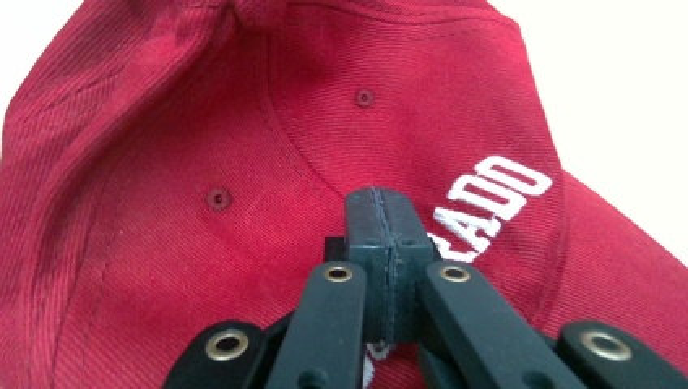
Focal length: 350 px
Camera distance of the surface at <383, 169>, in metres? 0.135
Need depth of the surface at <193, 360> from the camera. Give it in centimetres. 5.3
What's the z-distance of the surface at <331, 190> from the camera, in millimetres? 133
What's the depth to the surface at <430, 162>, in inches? 5.2
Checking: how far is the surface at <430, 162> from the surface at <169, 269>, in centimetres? 9.5
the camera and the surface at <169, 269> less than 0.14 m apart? yes
